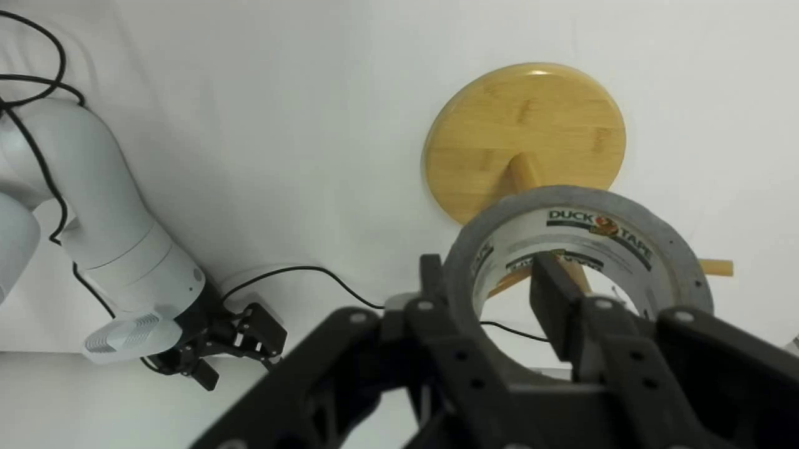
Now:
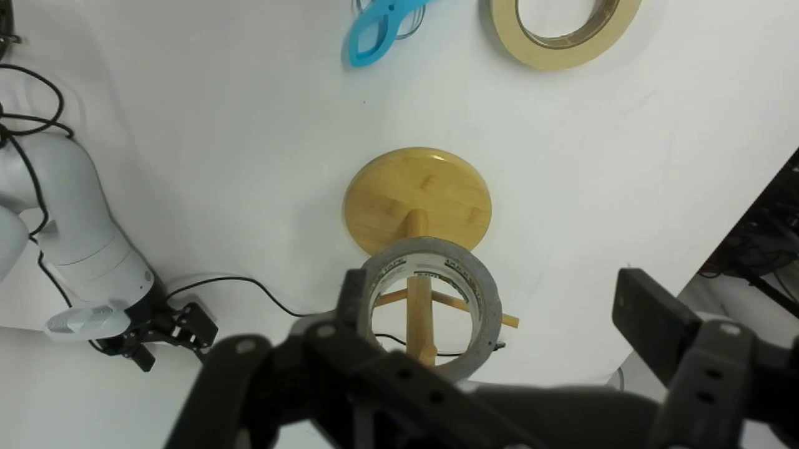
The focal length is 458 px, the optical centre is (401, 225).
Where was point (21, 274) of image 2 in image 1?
[53, 287]
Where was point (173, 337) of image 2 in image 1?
[236, 346]
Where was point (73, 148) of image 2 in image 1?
[87, 119]
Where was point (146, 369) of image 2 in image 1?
[209, 388]
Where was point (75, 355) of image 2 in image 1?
[128, 378]
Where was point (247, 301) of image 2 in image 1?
[318, 295]
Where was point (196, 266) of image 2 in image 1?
[253, 258]
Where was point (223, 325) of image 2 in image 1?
[293, 327]
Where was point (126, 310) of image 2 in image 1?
[176, 319]
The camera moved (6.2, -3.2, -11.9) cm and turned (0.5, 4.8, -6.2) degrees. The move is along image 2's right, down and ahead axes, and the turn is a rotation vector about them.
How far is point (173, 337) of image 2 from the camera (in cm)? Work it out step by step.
In image 1: (236, 346)
Lens distortion: small
Corrected for the turn = (236, 346) rotated by (-0.5, -4.8, 6.2) degrees = (178, 333)
Shift in x = 178 − 173 = 5 px, too small to triangulate
Estimated depth ≈ 59.2 cm
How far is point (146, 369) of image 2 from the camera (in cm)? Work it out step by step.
In image 1: (209, 388)
Lens distortion: small
Corrected for the turn = (209, 388) rotated by (-0.5, -4.8, 6.2) degrees = (144, 375)
Shift in y = 375 − 369 = 6 px, too small to triangulate
Estimated depth ≈ 64.9 cm
